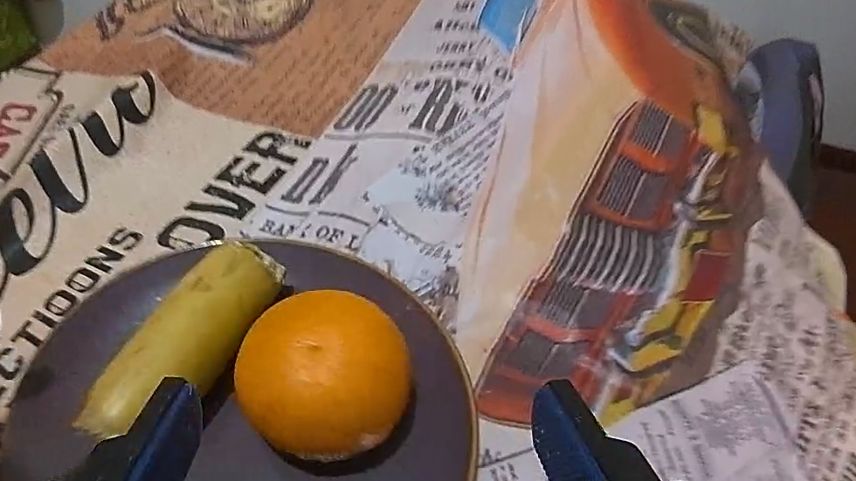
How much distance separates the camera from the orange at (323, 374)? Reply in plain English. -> Its depth is about 17.8 centimeters.
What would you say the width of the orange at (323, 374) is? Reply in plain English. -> 6.4 centimeters or so.
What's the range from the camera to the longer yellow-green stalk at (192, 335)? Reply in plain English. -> 20.3 centimeters or so.
